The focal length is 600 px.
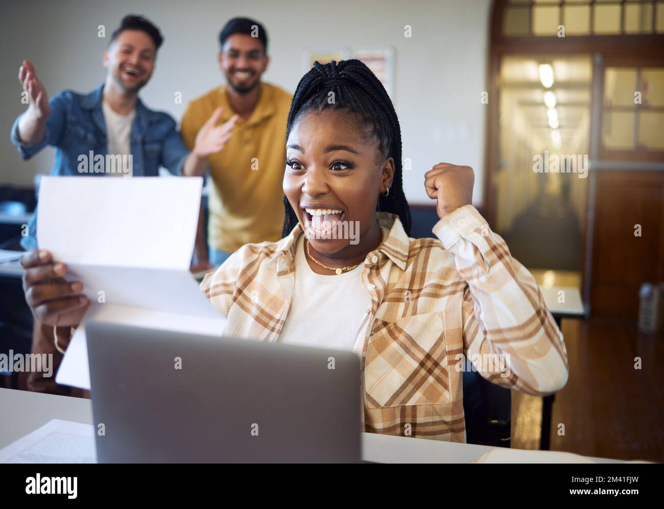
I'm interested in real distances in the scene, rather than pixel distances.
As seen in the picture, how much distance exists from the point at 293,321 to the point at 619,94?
157 inches

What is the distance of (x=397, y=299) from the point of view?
115 cm

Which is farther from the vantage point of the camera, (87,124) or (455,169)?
(87,124)

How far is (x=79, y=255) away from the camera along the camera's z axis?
3.36 ft

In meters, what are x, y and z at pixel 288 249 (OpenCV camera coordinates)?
(-0.09, -0.01, 1.25)

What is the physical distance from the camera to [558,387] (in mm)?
1013

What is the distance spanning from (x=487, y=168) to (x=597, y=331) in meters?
1.41

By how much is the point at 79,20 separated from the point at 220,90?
2.87 m

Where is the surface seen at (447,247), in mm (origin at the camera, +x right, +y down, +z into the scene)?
(204, -13, 1068)

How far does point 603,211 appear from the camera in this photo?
438cm

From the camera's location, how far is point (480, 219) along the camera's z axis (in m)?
1.04

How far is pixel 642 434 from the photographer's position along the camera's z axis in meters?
2.58

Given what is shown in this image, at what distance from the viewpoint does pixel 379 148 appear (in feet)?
3.90

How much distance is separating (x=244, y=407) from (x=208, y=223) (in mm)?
3160

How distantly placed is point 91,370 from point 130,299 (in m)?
0.39

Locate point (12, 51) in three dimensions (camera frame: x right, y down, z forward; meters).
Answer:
(-2.81, -1.78, 5.30)

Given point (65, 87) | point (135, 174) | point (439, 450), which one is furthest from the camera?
point (65, 87)

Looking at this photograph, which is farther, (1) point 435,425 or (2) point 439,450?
(1) point 435,425

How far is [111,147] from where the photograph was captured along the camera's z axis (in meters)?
2.61

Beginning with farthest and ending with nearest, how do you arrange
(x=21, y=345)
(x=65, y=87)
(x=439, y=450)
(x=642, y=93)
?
(x=65, y=87) → (x=642, y=93) → (x=21, y=345) → (x=439, y=450)

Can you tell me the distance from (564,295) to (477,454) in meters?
1.31

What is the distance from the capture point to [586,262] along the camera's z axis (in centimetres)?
450

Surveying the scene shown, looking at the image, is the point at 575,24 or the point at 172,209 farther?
the point at 575,24
